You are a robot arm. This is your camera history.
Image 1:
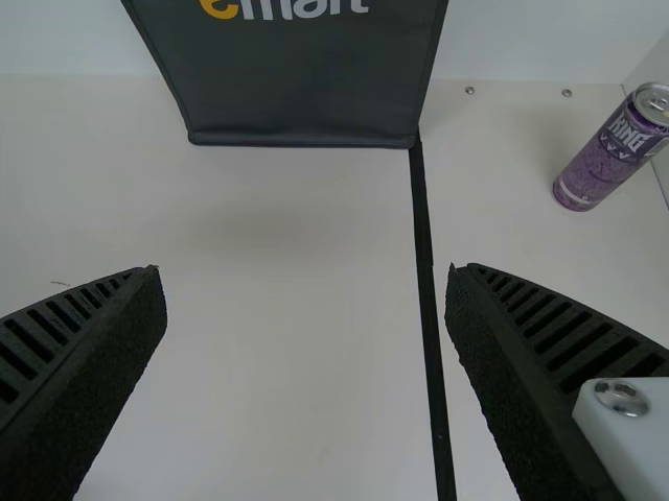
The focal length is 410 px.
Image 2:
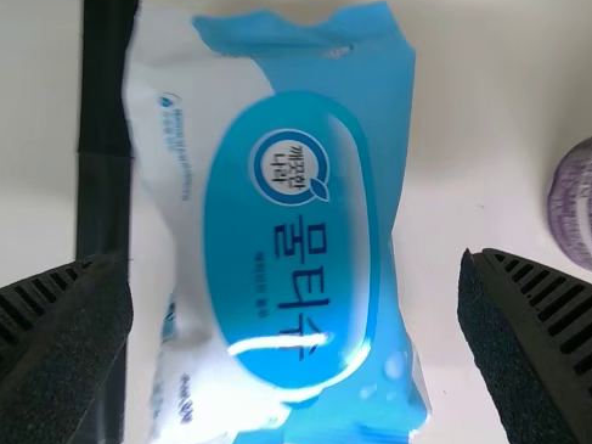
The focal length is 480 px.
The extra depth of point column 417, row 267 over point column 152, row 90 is 5.3 cm.
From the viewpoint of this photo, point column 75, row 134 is 17.3 cm away.
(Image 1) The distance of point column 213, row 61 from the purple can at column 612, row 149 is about 41.8 cm.
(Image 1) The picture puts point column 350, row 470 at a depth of 37.9 cm.
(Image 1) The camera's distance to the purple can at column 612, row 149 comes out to 40.8 cm.
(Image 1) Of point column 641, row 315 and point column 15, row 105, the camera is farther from point column 15, row 105.
